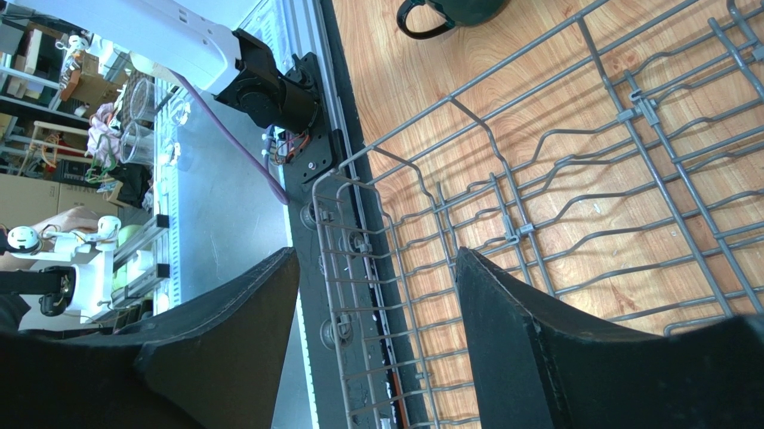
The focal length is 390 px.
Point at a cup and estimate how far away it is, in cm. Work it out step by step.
Position in the image: (136, 142)
Edge pixels: (136, 163), (138, 124)
Apparent size = sqrt((138 - 136)^2 + (163 - 124)^2) = 39 px
Actual size: about 11.1 cm
Depth = focal length * actual size / apparent size = 390 * 11.1 / 39 = 111.0 cm
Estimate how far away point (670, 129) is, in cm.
28.8
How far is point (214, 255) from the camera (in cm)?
69.0
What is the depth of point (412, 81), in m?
0.457
